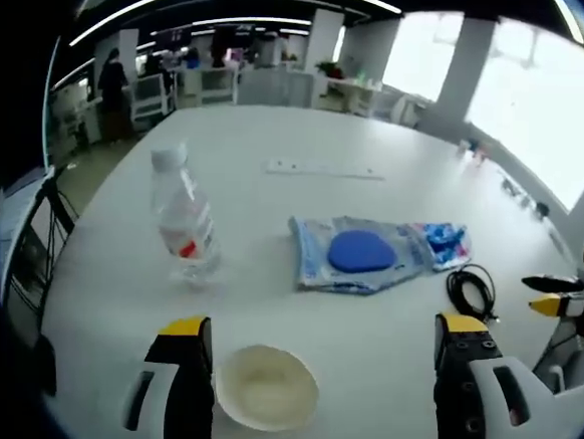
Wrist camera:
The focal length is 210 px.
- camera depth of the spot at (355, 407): 15.3 centimetres
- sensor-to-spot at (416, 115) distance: 237.1 centimetres
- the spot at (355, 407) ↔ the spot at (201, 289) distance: 23.0 centimetres
